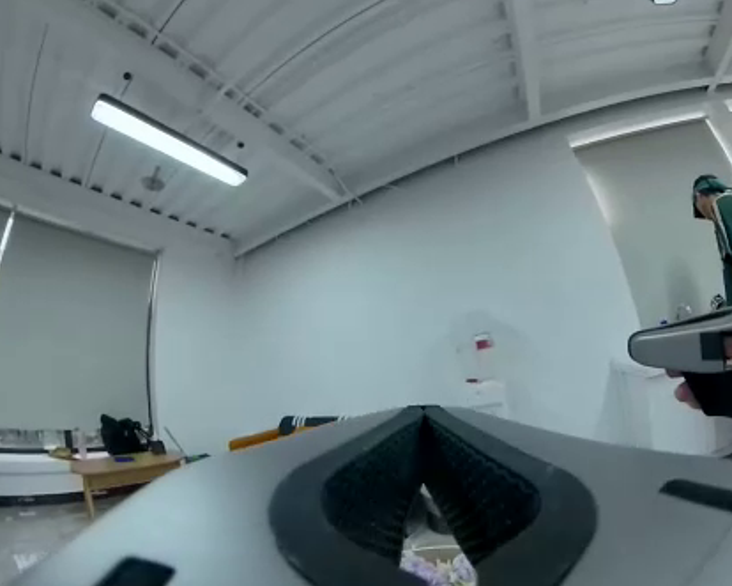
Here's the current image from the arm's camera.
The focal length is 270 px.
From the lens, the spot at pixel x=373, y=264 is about 6ft away.
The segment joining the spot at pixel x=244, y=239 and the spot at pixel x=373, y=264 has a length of 5ft.
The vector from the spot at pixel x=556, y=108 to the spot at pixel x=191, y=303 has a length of 11ft.
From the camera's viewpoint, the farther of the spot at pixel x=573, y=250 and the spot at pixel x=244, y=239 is the spot at pixel x=244, y=239.
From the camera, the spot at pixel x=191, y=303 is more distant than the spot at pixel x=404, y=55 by 4ft.
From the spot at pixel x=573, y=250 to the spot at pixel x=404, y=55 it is 5ft.
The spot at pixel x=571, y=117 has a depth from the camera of 4ft.
